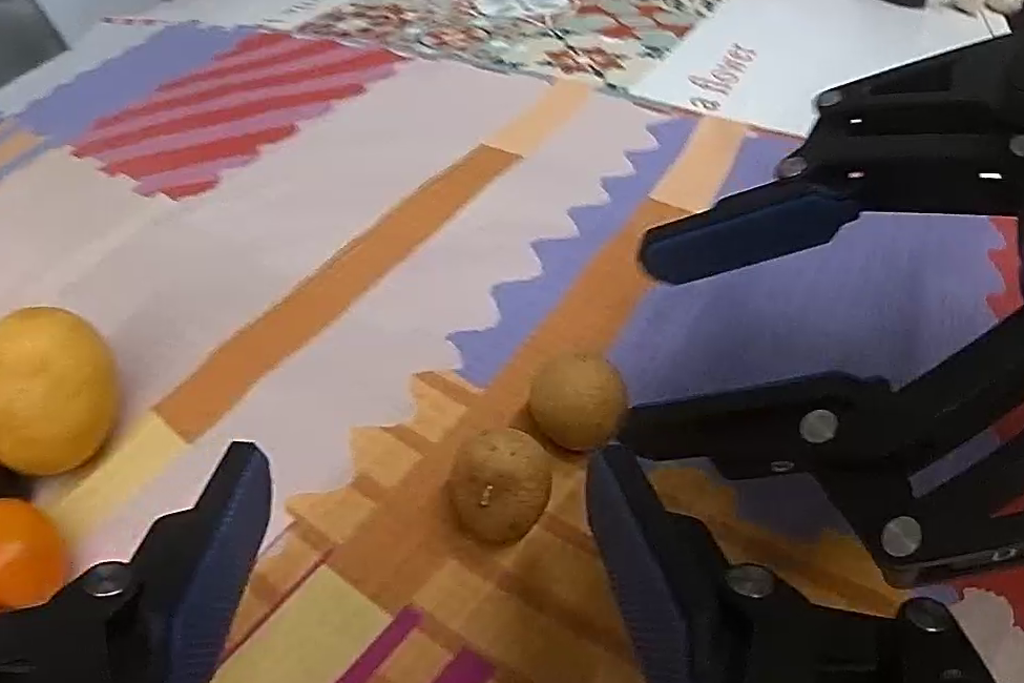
Because of the orange located at (17, 551), which side of the frame is the risky lane, right or left? Answer: Left.
If the brown round fruit located at (501, 475) were packed so it is in the same image column as the orange located at (17, 551), would that mean pushing it left? Answer: Yes.
